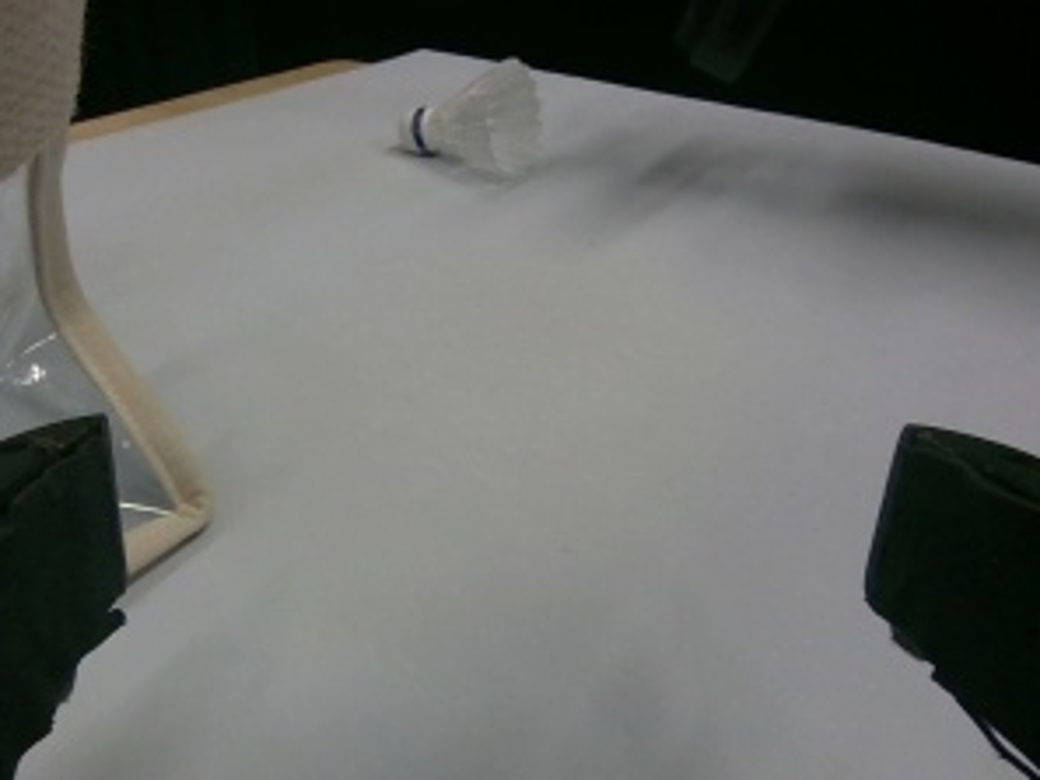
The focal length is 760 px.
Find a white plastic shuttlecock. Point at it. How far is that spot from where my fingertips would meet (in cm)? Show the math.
Where the fingertips would meet: at (488, 470), depth ≈ 11.4 cm
White plastic shuttlecock: at (477, 131), depth ≈ 43.9 cm
Forward = object depth - fingertip depth = 43.9 - 11.4 = 32.5 cm
Right of the fingertips ≈ 2.1 cm
Down from the fingertips ≈ -17.5 cm
Distance = sqrt(forward^2 + right^2 + down^2) = sqrt(32.5^2 + 2.1^2 + (-17.5)^2) = 37.0 cm
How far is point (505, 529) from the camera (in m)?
0.209
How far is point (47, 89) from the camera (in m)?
0.091
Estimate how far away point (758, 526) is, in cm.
21.4
